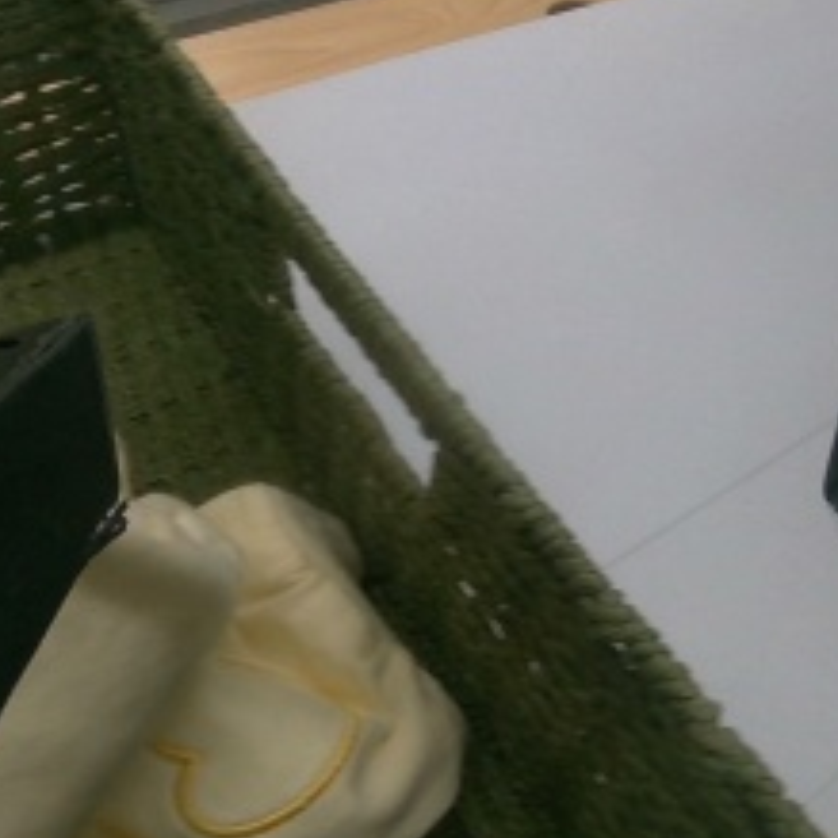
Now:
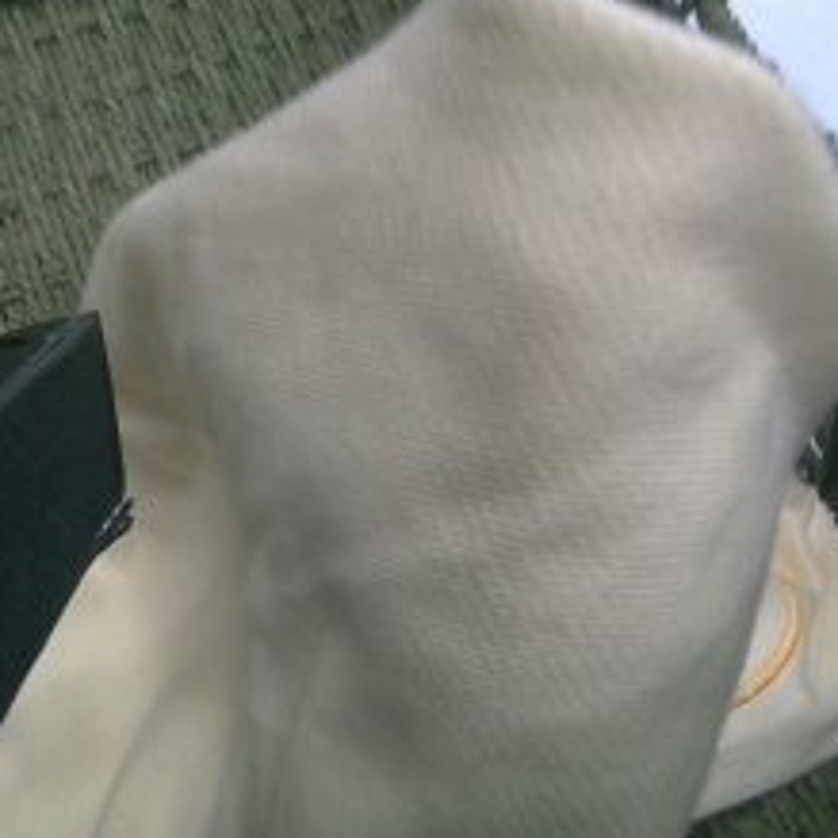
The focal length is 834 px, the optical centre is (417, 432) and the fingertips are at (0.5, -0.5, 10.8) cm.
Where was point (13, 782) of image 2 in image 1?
out of view
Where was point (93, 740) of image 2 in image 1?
out of view
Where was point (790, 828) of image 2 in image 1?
out of view
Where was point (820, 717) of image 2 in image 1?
[372, 816]
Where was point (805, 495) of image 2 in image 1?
[380, 648]
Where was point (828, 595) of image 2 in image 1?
[392, 722]
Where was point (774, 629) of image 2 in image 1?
[320, 756]
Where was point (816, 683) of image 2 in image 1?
[369, 789]
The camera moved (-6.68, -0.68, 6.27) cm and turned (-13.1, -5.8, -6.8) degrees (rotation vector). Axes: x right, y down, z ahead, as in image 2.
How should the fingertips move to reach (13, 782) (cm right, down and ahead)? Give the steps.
Match in image 1: out of view, so can't triangulate
Depth by eye ≈ 14.6 cm
Right of the camera = (x − centre x) × depth ÷ focal length = (13 − 417) × 14.6 ÷ 834 = -7.1 cm
Down from the camera = (y − centre y) × depth ÷ focal length = (782 − 432) × 14.6 ÷ 834 = 6.1 cm
From the fingertips = (right, down, depth) − fingertips = (-7.1, 6.1, 14.6) − (0.5, -0.5, 10.8) = (-7.6, 6.6, 3.8) cm
Between the fingers? no
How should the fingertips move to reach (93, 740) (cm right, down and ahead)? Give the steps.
Match in image 1: out of view, so can't triangulate
Depth by eye ≈ 14.9 cm
Right of the camera = (x − centre x) × depth ÷ focal length = (93 − 417) × 14.9 ÷ 834 = -5.8 cm
Down from the camera = (y − centre y) × depth ÷ focal length = (740 − 432) × 14.9 ÷ 834 = 5.5 cm
From the fingertips = (right, down, depth) − fingertips = (-5.8, 5.5, 14.9) − (0.5, -0.5, 10.8) = (-6.3, 6.0, 4.1) cm
Between the fingers? no
